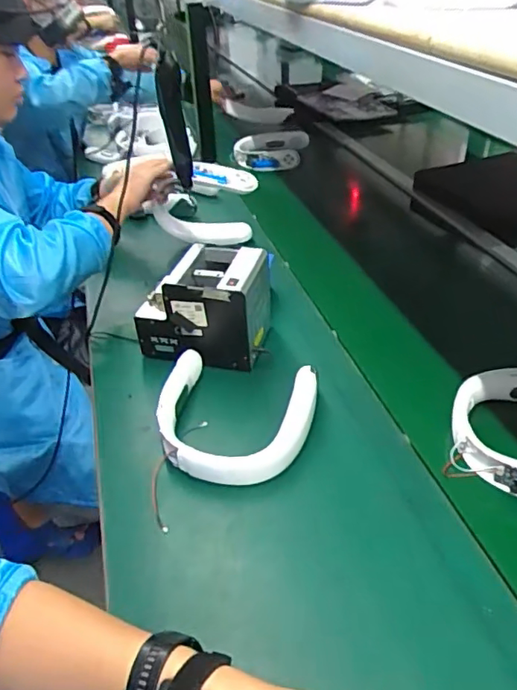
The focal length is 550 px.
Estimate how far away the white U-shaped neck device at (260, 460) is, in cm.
72.0
